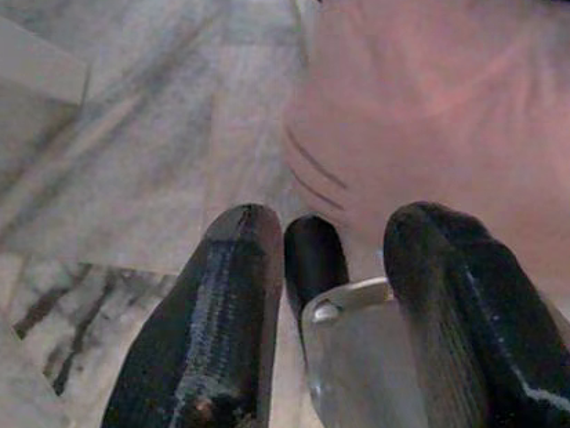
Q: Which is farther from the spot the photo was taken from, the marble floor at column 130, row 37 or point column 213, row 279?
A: The farther one is the marble floor at column 130, row 37.
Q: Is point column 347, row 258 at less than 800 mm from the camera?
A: Yes
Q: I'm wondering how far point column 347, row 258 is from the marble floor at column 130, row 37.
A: approx 360 mm
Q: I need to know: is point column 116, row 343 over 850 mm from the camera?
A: No
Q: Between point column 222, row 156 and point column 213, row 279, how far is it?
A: 576 mm
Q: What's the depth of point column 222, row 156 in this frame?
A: 638 mm from the camera.
